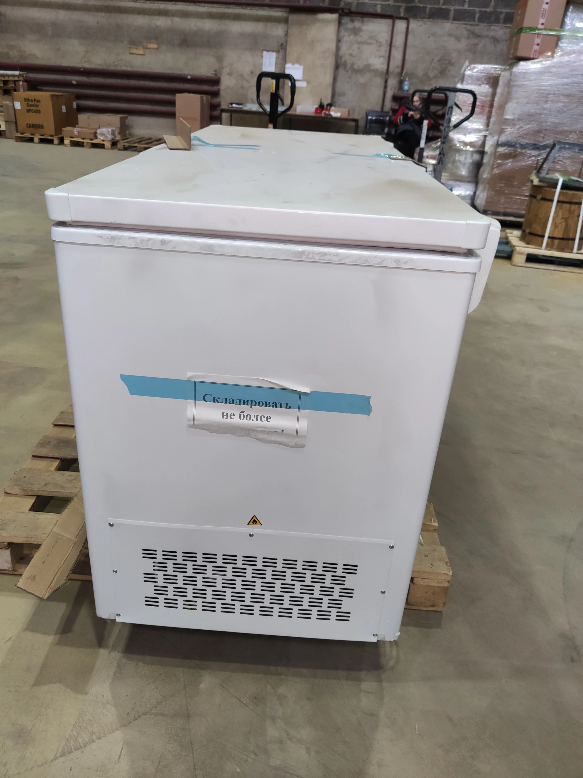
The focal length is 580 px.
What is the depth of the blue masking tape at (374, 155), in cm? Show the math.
Endpoints: (333, 152), (413, 159)
Actual size ≈ 20.8 cm
Apparent size = √((413 - 333)² + (159 - 152)²) = 80 px
Depth = focal length × actual size / apparent size = 580 × 20.8 / 80 = 150.8 cm
